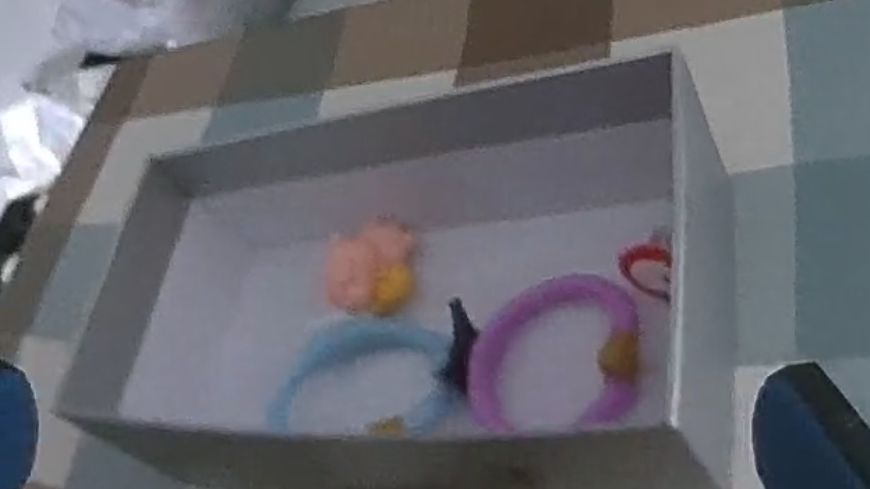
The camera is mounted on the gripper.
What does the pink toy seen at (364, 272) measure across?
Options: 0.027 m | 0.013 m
0.027 m
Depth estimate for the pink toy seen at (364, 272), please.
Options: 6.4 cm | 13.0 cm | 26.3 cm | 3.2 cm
26.3 cm
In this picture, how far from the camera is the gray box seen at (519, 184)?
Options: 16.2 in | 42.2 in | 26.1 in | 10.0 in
10.0 in
